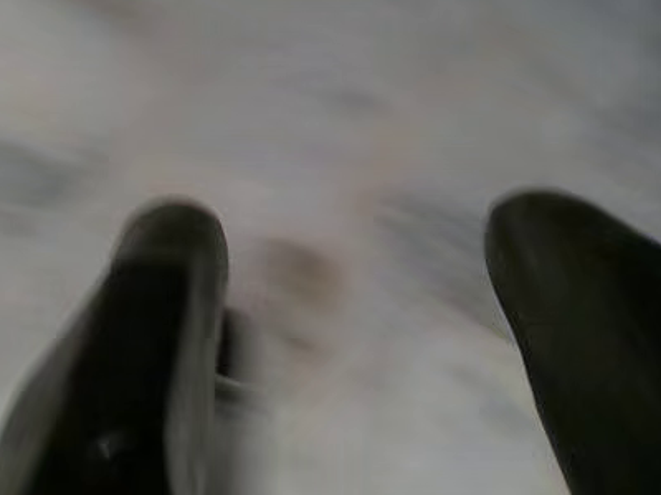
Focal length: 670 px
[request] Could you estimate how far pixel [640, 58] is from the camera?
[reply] Roughly 77.8 centimetres
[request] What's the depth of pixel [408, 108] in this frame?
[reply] Roughly 72.4 centimetres
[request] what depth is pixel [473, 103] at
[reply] Roughly 73.8 centimetres
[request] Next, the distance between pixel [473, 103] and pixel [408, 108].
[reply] Roughly 7.3 centimetres
